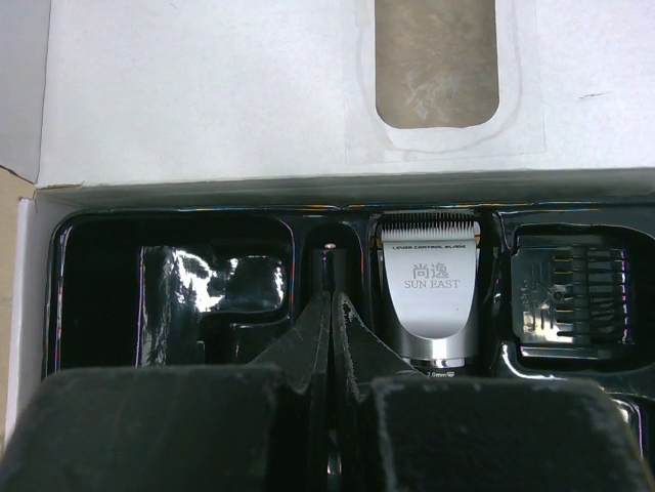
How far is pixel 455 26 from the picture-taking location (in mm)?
208

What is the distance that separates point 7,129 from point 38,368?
9.7 cm

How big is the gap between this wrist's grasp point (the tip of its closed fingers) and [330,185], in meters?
0.045

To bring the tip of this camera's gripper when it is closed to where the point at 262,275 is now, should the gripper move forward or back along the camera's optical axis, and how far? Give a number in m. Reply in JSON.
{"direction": "forward", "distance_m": 0.053}

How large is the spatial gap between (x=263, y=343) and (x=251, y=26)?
0.139 m

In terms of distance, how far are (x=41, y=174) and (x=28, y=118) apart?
23 mm

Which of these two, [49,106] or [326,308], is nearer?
[326,308]

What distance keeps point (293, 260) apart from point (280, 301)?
0.045 m

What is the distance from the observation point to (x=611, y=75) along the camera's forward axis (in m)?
0.140

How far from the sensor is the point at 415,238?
0.169 meters

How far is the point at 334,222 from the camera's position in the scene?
0.159m

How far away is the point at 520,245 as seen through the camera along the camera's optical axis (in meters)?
0.154

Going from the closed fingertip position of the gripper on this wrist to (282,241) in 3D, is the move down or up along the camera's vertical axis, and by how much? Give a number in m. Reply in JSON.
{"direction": "up", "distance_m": 0.023}

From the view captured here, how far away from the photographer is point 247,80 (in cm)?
15.7

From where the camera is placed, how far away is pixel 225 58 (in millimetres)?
158

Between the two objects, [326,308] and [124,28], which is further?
[124,28]

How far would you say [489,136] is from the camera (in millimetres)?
144

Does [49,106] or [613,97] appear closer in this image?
[613,97]

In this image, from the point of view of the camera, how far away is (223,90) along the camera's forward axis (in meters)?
0.158

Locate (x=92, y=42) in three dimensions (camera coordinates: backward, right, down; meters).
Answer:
(-0.167, -0.102, -0.088)

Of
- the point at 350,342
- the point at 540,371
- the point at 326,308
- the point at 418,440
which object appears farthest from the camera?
the point at 540,371

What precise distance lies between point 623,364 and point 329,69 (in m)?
0.155

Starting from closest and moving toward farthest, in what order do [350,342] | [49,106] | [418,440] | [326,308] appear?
1. [418,440]
2. [350,342]
3. [326,308]
4. [49,106]

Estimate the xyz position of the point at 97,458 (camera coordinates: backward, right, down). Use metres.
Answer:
(-0.030, -0.018, 0.015)

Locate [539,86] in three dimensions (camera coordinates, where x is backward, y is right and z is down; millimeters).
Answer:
(-143, 73, -59)

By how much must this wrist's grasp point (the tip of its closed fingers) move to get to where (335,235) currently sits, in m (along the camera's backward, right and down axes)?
(-0.011, 0.001, -0.025)
